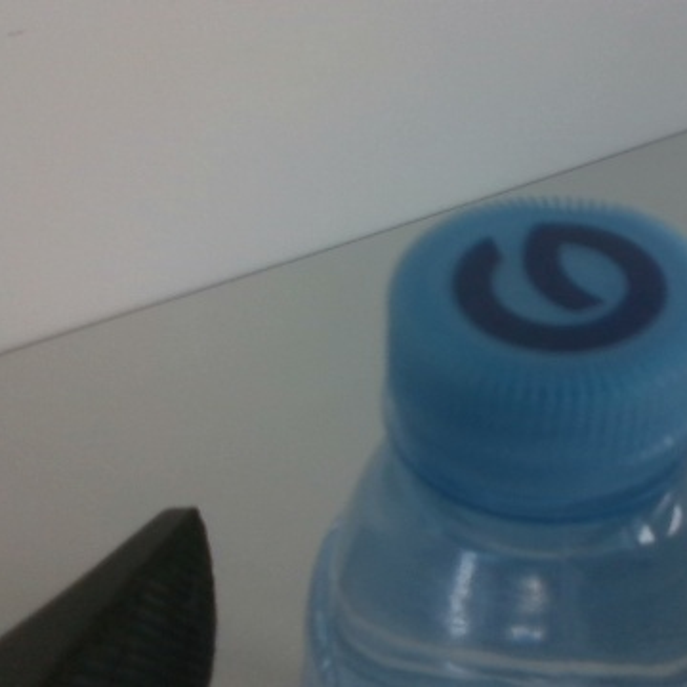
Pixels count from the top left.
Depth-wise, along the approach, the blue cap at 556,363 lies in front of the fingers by 22.2 centimeters.
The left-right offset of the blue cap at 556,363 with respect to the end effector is 3.9 centimeters to the right.
